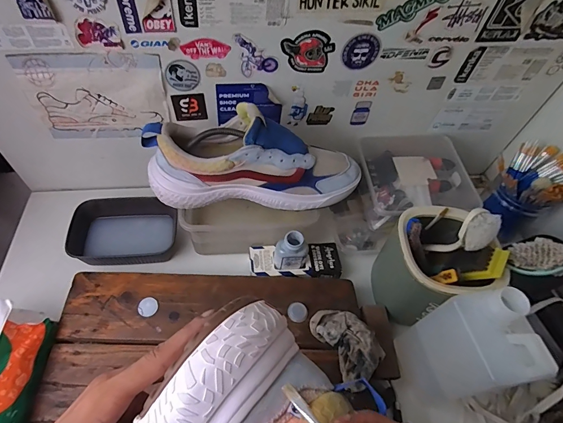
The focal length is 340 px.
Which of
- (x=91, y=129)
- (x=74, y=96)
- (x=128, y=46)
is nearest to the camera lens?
(x=128, y=46)

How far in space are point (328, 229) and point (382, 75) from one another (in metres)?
0.254

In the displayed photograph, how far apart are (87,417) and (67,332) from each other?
286 mm

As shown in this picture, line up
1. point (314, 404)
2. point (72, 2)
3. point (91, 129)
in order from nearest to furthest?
point (314, 404) < point (72, 2) < point (91, 129)

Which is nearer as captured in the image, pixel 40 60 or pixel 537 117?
pixel 40 60

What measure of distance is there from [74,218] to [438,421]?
1.995 feet

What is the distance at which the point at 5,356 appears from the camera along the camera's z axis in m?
0.369

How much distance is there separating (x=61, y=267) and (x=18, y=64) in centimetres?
35.1

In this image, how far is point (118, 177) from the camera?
0.661 meters

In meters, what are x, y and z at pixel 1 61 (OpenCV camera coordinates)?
(-0.367, -0.196, 0.417)

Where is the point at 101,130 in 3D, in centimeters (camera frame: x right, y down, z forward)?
(-28.9, -12.9, 52.5)

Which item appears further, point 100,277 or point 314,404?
point 100,277

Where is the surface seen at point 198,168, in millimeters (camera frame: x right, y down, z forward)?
(-110, -56, 443)

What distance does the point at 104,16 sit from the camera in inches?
15.46

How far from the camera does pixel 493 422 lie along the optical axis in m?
0.471

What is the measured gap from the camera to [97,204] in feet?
1.839

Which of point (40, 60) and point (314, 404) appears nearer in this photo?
point (314, 404)

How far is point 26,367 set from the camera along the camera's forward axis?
38.1 cm

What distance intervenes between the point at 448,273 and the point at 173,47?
1.415 feet

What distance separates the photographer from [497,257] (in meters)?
0.407

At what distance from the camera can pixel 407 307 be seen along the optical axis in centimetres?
48.0

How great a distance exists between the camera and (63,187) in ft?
2.101

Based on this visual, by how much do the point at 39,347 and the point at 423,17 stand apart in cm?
64.7
